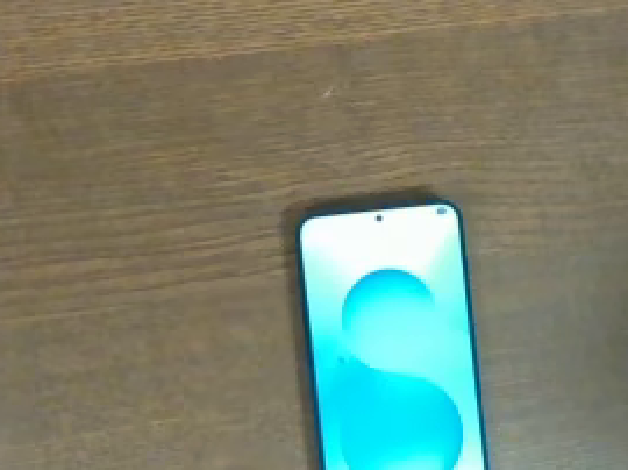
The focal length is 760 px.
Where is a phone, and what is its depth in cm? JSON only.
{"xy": [387, 296], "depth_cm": 33.9}
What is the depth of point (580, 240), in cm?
36.2
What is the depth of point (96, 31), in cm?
33.7
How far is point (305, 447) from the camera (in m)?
0.34
